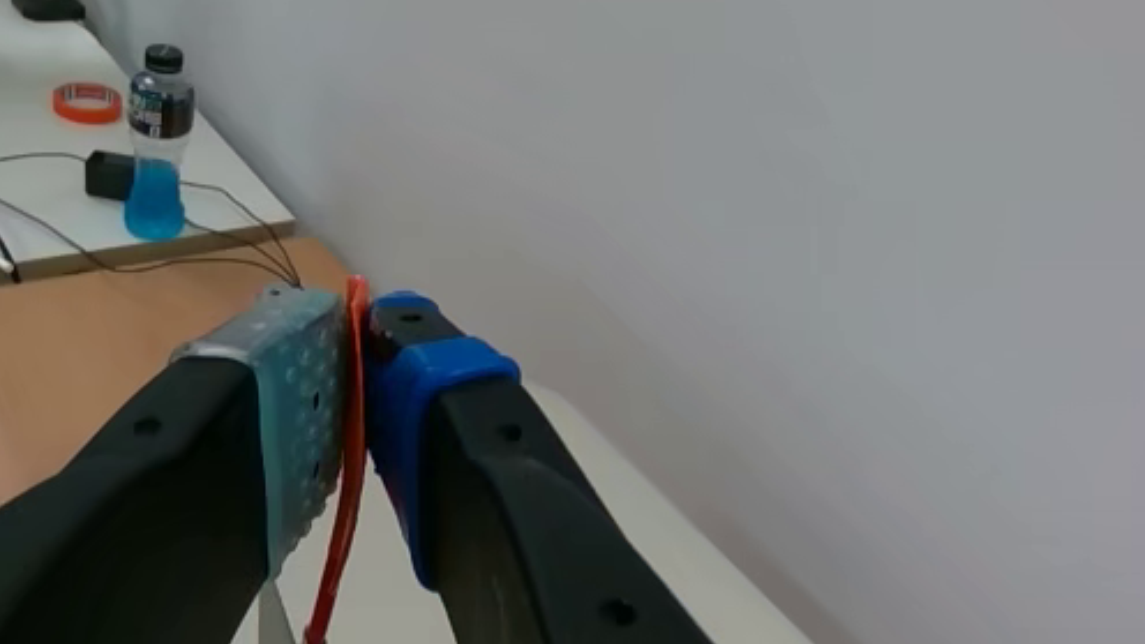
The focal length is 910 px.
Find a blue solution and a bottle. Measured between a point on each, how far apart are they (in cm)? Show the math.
Blue solution: at (155, 201), depth ~ 103.8 cm
Bottle: at (160, 102), depth ~ 95.1 cm
Offset across the image ~ 10.0 cm
Depth offset = 103.8 - 95.1 = 8.7 cm
Straight-line distance = sqrt(offset across the image**2 + depth offset**2) = sqrt(10.0**2 + 8.7**2) = 13.3 cm
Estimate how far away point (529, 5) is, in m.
0.773
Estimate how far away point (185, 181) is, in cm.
115.0
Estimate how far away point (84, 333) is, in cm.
90.9
